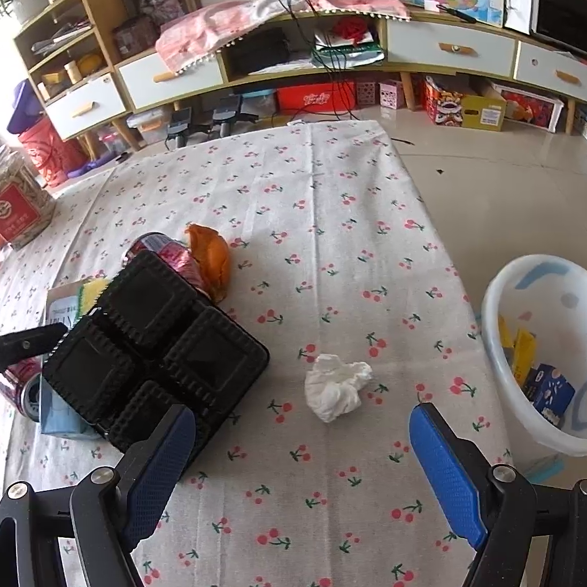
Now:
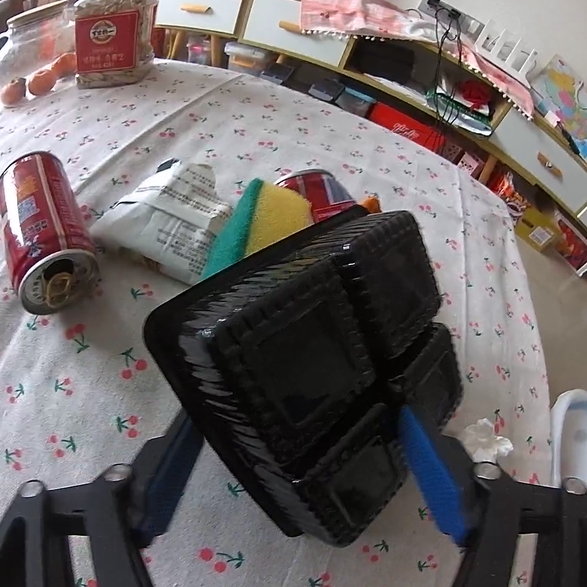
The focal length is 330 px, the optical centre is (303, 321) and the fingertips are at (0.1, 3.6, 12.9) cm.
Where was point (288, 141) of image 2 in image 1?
[152, 207]
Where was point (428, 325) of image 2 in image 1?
[182, 316]
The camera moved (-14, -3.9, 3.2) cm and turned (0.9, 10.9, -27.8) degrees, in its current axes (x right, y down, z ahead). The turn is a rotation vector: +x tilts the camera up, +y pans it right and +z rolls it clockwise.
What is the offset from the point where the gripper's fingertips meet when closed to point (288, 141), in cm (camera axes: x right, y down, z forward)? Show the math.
Same point in image 1: (152, 207)
Lens distortion: too large to triangulate
Depth by eye ≈ 27.8 cm
Right of the camera ≈ -1.4 cm
Down from the camera ≈ -17.0 cm
From the fingertips = (right, down, depth) - fingertips = (-1.4, -17.0, 27.8) - (0.1, 3.6, 12.9) = (-1.5, -20.6, 14.9) cm
Between the fingers? no
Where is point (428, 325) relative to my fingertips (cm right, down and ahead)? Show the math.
Same point in image 1: (182, 316)
Lens distortion: small
Corrected for the turn = (182, 316) rotated by (-0.9, -10.9, 27.8) degrees = (125, 244)
Parallax in x = 125 - 428 = -303 px
Pixels from centre = 125 - 303 = -178 px
Depth = (focal length · move right - pixels from centre · move ahead) / parallax = (330 · (-14) - (-178) · 3.2) / (-303) = (-4620 - (-569.6)) / (-303) = -4050.4 / (-303) = 13.4 cm
Right of the camera ≈ 5.3 cm
Down from the camera ≈ 0.2 cm
From the fingertips = (right, down, depth) - fingertips = (5.3, 0.2, 13.4) - (0.1, 3.6, 12.9) = (5.2, -3.4, 0.5) cm
Between the fingers? no
